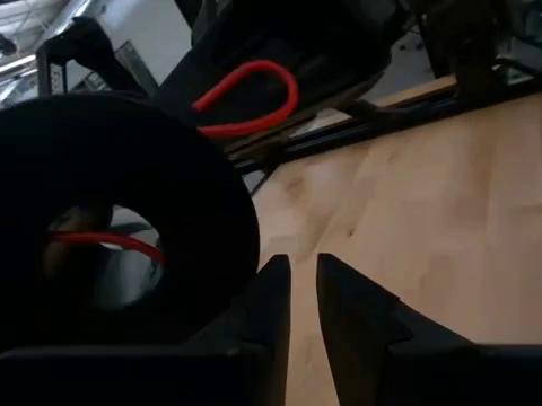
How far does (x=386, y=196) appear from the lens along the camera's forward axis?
1.418 ft

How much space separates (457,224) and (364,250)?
0.089 meters

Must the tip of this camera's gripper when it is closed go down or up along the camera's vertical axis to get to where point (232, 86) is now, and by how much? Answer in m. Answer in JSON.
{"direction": "up", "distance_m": 0.052}

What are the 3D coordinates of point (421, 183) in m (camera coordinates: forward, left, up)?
(0.418, -0.172, 0.022)

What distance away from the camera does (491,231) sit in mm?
305

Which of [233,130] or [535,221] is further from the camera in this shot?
[535,221]

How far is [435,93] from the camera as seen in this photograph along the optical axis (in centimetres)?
58.3

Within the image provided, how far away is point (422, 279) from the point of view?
0.299 metres

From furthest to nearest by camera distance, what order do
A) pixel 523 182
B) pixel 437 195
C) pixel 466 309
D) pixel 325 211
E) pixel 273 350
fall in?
pixel 325 211, pixel 437 195, pixel 523 182, pixel 466 309, pixel 273 350

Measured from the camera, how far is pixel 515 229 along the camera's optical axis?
0.293 m

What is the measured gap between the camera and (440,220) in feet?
1.140

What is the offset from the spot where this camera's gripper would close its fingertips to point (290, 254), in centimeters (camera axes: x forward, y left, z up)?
(32.4, -1.3, -4.2)

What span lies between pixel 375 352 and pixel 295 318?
28.5cm

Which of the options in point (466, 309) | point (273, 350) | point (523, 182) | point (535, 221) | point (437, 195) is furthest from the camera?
point (437, 195)

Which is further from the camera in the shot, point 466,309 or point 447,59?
point 447,59

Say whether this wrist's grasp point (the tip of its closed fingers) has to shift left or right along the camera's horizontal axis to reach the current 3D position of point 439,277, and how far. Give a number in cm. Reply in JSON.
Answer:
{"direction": "right", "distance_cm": 12.4}

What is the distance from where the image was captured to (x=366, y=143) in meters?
0.593

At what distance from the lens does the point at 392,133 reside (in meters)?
0.575

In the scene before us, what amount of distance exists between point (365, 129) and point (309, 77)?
0.514 metres

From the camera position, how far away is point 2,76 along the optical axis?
175.14 inches

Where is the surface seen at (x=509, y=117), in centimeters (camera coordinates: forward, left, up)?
(44.0, -28.9, 10.3)

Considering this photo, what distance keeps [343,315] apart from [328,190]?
0.452 metres

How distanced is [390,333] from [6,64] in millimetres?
5695

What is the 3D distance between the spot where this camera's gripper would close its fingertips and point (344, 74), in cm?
6.0

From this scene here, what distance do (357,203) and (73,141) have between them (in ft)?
1.336

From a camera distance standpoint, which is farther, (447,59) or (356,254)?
(447,59)

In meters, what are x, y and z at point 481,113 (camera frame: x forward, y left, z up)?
(0.484, -0.280, 0.119)
